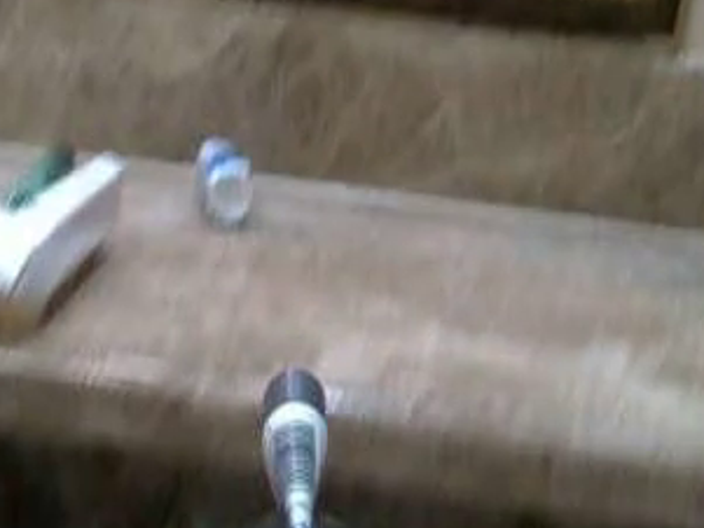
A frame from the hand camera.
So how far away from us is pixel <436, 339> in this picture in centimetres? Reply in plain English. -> The distance from the camera to pixel <436, 339> is 45.3 centimetres.
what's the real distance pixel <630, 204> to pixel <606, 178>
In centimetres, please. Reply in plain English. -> The Euclidean distance from pixel <630, 204> to pixel <606, 178> measures 3.0 centimetres.
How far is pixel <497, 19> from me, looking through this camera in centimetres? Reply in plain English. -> The distance between the lens and pixel <497, 19> is 72.1 centimetres.
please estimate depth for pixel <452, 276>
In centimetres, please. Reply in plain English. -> Pixel <452, 276> is at a depth of 55.3 centimetres.
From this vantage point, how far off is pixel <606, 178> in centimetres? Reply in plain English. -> The camera depth at pixel <606, 178> is 74.8 centimetres.
